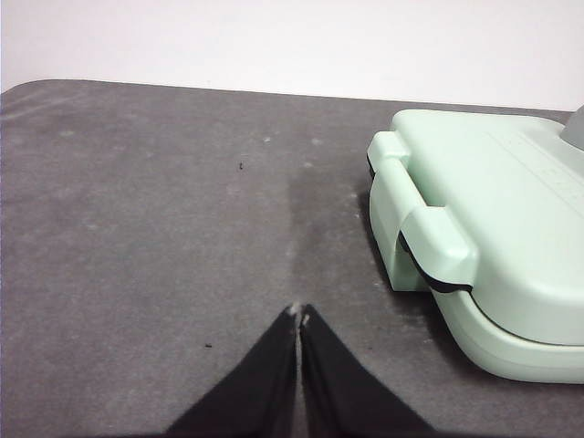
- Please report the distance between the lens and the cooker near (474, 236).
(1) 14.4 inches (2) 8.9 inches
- (2)
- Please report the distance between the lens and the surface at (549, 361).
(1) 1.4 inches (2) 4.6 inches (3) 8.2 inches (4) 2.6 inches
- (3)
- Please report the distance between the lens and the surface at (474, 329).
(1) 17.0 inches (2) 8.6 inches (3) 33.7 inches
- (2)
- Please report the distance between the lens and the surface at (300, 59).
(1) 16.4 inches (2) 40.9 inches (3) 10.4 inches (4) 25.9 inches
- (4)
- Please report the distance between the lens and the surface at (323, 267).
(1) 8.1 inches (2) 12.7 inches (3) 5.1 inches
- (2)
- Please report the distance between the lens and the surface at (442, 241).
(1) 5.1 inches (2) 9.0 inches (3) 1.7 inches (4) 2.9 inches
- (2)
